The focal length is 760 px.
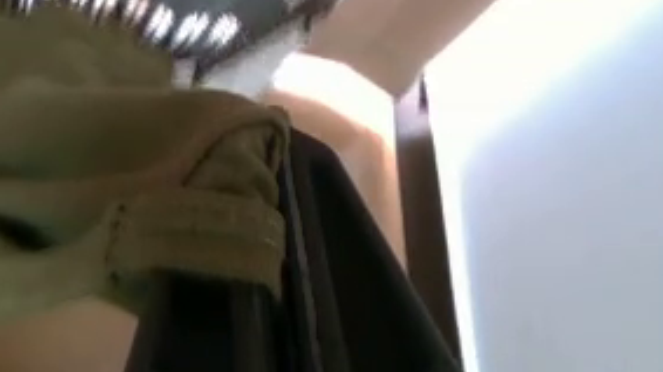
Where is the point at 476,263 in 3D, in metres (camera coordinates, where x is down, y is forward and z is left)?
(0.098, 1.006, -0.178)

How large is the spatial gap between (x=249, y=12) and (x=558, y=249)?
1.416 feet

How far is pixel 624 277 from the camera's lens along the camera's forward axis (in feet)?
2.690

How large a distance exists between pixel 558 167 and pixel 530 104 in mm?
104

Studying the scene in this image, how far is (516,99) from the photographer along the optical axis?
1012 millimetres

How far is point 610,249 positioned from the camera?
841 mm

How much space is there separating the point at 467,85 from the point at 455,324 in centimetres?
33.0

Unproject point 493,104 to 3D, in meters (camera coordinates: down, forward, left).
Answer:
(-0.108, 1.050, -0.207)

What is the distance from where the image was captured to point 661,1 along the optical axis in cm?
85.4

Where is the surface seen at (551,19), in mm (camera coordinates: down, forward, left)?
(-204, 985, -264)

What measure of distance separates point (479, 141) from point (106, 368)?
1.867ft

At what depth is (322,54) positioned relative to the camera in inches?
46.72

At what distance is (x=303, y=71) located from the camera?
3.839ft

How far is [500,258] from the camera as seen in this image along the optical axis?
97.3 cm

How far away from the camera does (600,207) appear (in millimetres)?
865

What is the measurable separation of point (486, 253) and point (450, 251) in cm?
6.5

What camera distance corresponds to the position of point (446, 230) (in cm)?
106.8
